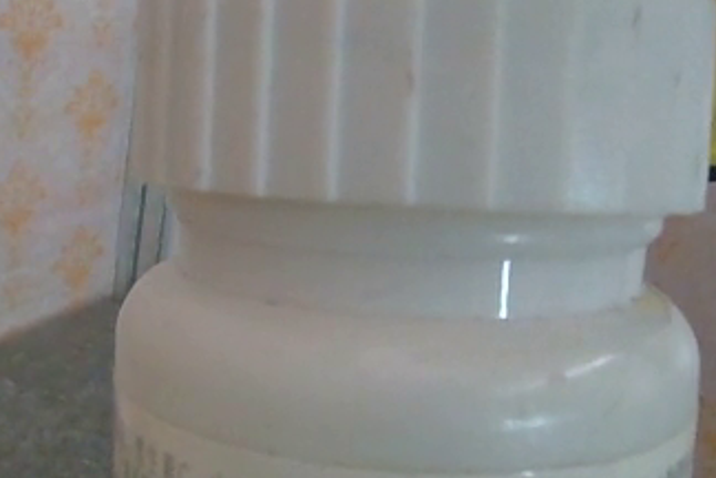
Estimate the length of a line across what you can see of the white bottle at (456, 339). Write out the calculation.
Physical size ~ 4.5 cm
Edges: (120, 322), (694, 352)
Size in the image = sqrt((694 - 120)**2 + (352 - 322)**2) = 575 px
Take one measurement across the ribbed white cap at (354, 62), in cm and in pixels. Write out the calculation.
Physical size ~ 4.2 cm
Edges: (142, 52), (712, 79)
Size in the image = sqrt((712 - 142)**2 + (79 - 52)**2) = 571 px
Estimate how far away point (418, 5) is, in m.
0.054
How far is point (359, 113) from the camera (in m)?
0.055
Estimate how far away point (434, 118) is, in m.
0.055
